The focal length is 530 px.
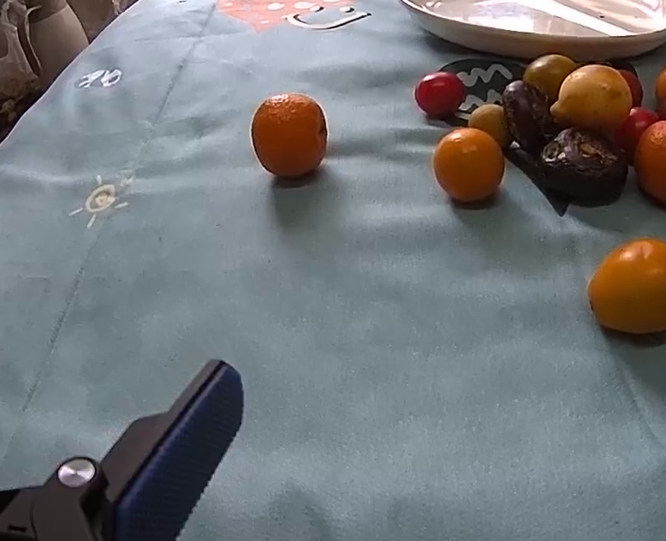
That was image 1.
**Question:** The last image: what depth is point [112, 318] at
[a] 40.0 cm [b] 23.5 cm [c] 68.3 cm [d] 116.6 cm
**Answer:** b

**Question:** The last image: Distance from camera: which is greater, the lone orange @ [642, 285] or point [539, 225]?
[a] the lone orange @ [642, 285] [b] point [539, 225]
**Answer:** b

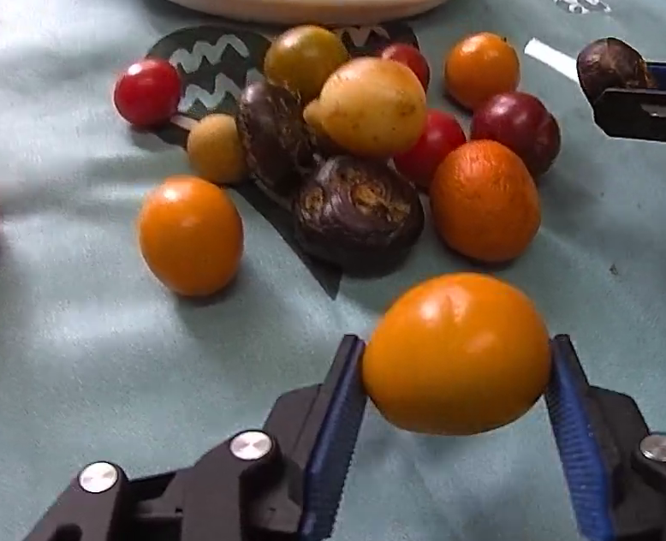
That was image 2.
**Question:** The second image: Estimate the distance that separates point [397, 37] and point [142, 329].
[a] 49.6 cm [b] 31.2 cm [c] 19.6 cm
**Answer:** c

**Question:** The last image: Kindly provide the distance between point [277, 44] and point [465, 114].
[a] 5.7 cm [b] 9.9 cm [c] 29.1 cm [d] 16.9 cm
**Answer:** b

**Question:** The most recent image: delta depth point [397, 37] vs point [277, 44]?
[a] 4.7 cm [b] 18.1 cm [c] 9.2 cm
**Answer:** a

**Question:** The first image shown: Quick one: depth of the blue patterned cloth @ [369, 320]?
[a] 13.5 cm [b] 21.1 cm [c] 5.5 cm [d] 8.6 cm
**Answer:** b

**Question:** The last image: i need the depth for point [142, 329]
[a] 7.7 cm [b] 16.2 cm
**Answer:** b

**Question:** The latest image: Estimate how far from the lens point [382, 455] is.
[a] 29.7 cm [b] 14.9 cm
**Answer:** b

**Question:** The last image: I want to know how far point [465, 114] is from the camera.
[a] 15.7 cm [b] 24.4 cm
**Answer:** b

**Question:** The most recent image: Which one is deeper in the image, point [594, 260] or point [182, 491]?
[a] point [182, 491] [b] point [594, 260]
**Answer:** b

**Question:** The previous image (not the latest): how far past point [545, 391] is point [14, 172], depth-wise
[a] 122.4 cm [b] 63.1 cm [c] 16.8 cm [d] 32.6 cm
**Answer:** c

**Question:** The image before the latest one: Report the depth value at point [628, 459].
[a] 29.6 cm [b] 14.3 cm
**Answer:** b

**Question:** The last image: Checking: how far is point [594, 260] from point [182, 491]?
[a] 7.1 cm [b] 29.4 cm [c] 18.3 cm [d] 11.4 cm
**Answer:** c

